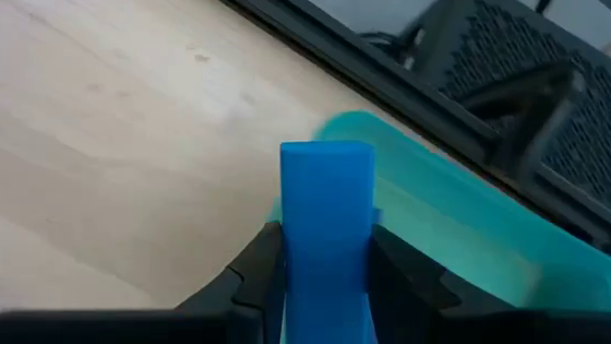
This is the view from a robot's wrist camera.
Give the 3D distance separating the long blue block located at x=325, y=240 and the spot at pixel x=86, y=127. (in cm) 15.3 cm.
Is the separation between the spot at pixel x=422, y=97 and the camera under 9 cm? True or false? False.
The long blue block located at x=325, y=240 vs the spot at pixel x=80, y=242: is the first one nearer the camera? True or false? True.
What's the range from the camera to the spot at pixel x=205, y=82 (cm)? 19.3 cm.
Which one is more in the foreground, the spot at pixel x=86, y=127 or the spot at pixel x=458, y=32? The spot at pixel x=86, y=127.
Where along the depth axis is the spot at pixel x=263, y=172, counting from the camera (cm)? 19.7 cm.
